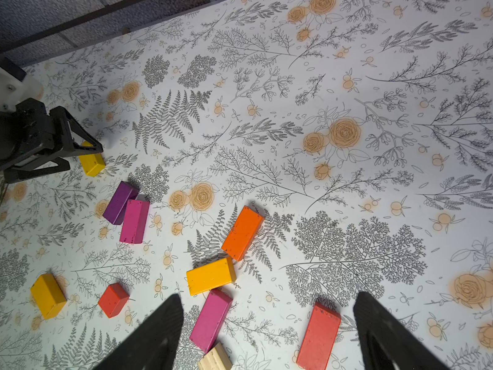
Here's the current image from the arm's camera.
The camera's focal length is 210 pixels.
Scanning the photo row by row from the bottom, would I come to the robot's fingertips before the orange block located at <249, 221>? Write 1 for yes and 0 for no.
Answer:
1
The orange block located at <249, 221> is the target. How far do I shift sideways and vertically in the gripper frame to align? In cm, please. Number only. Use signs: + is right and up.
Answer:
-2.4, -6.8
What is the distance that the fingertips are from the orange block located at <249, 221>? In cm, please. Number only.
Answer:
17.2
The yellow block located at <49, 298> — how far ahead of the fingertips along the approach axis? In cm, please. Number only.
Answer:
15.0
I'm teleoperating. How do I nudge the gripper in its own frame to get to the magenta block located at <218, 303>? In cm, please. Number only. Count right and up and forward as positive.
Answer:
-6.1, -14.6, 10.5
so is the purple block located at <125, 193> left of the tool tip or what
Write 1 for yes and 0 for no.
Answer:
1
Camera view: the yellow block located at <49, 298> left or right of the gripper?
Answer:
left
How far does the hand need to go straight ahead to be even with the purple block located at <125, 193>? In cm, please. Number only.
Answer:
22.2
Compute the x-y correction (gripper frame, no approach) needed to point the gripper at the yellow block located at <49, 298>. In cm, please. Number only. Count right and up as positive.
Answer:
-34.0, -20.1
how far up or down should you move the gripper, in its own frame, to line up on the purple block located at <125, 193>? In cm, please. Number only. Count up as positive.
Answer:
-6.6
